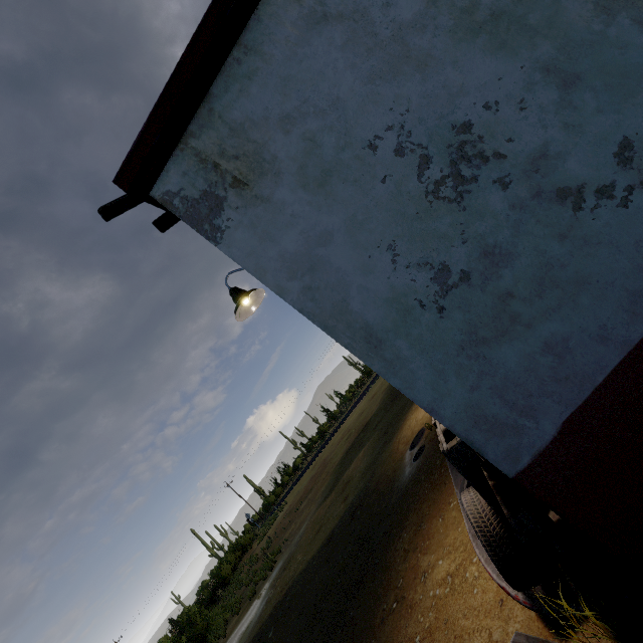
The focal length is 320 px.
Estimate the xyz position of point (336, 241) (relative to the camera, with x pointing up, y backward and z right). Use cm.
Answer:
(53, -213, 10)

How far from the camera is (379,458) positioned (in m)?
10.5

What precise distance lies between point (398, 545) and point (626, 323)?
4.61 meters

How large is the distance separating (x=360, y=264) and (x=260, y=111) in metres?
1.30

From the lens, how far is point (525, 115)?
6.07ft

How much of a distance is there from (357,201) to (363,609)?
18.3ft

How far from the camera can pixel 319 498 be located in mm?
16500

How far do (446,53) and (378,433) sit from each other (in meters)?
13.3

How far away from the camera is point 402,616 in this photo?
11.8ft

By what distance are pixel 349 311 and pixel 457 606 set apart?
298cm

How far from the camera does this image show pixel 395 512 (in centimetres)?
586

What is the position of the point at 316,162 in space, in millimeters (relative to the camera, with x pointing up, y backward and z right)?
(1069, -2158, -30)

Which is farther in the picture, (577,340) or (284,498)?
(284,498)

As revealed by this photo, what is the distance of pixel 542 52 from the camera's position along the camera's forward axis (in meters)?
1.83

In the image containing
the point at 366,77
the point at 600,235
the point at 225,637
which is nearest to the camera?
the point at 600,235

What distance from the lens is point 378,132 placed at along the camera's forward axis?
206cm

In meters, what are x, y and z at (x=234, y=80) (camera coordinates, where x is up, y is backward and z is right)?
(1.72, -2.29, -0.62)

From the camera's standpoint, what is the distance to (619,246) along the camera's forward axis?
1.75 metres

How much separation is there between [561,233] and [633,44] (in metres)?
1.04

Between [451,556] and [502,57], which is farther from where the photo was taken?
[451,556]

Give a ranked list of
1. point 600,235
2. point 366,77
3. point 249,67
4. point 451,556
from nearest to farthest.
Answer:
1. point 600,235
2. point 366,77
3. point 249,67
4. point 451,556

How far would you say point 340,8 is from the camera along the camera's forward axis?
2104mm

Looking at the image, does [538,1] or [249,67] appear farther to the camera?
[249,67]
